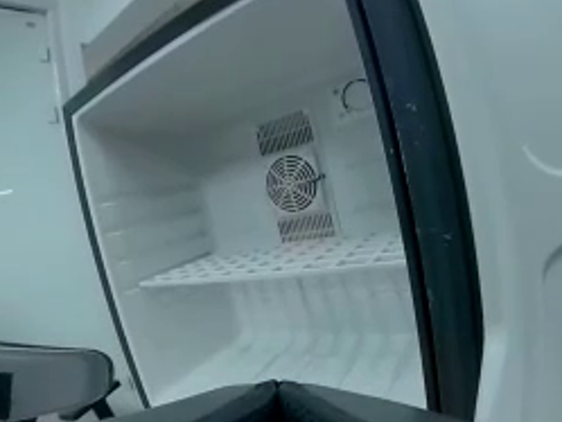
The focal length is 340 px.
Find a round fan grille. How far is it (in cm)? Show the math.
Pixel: (294, 177)
Edge pixels: (293, 156), (293, 213)
Span in the image = 213 - 156 = 57 px
True span ≈ 8.0 cm
Depth = focal length · true span / span in the image = 340 · 8.0 / 57 = 47.7 cm
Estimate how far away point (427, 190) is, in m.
0.162
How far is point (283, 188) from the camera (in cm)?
48.8
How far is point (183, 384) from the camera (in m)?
0.460
